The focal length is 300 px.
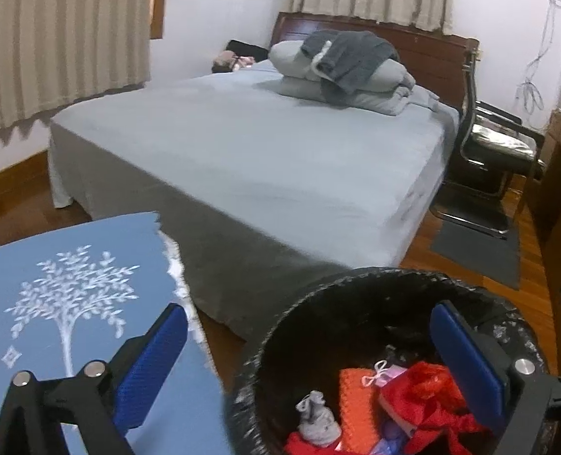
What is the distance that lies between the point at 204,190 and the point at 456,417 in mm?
633

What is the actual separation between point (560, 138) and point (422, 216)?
133.3cm

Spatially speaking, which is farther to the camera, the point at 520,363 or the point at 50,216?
the point at 50,216

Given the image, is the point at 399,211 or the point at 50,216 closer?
the point at 399,211

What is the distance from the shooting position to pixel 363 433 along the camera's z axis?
29.4cm

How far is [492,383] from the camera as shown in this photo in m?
0.060

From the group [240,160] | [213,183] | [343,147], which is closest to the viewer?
[213,183]

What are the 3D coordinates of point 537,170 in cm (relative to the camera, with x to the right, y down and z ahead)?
(128.0, -27.9, 108.7)

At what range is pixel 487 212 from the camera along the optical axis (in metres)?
1.501

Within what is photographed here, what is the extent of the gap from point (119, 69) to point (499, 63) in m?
2.816

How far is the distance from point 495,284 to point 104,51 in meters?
2.697

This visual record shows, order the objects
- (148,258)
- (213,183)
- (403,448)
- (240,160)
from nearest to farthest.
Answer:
(403,448) → (148,258) → (213,183) → (240,160)

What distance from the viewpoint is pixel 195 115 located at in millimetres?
1091

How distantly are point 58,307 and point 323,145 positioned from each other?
0.802 meters

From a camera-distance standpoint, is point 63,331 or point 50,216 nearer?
point 63,331

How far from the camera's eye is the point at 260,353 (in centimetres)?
26.7

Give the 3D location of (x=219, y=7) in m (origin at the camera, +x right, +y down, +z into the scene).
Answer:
(-0.634, -2.078, 2.266)

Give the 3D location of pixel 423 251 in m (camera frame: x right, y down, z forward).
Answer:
(0.619, 0.110, 1.207)

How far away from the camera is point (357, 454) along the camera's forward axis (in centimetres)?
26.5

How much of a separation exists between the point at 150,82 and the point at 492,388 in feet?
8.814

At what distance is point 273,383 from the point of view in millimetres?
270

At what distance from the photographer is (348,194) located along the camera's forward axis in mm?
627

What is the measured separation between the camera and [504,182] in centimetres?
157.5
